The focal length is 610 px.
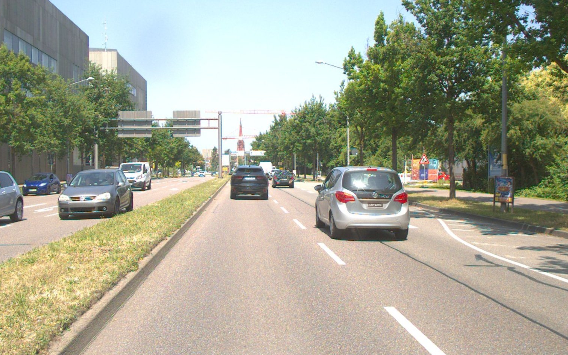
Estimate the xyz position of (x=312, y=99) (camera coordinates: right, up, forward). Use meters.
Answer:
(3.50, 9.24, 75.00)

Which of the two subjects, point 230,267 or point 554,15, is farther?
point 554,15

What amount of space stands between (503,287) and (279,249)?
4.63 metres

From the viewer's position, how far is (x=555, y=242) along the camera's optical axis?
13.3 metres

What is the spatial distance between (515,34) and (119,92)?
203ft

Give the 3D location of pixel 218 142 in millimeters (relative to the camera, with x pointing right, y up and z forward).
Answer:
(-7805, 3992, 72364)

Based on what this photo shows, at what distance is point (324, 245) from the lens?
40.8ft

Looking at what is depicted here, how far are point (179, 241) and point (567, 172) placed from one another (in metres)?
26.8

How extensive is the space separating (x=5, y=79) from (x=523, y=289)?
43575mm

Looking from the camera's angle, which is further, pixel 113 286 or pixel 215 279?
pixel 215 279

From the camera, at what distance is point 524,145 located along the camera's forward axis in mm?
34355

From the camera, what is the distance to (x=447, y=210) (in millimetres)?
23056

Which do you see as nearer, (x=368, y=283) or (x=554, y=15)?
(x=368, y=283)

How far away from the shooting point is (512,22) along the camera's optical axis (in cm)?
1792

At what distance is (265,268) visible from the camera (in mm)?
9402

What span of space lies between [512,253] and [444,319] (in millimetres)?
5604

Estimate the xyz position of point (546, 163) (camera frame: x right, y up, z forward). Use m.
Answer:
(14.89, 0.79, 35.04)

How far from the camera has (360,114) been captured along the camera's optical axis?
153ft

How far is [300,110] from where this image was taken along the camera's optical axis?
74967 mm

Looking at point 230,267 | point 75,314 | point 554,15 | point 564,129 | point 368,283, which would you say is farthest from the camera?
point 564,129

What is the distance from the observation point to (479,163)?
46.6 metres

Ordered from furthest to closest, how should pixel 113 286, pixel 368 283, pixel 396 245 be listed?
pixel 396 245 > pixel 368 283 > pixel 113 286

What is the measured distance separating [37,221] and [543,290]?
47.2 ft
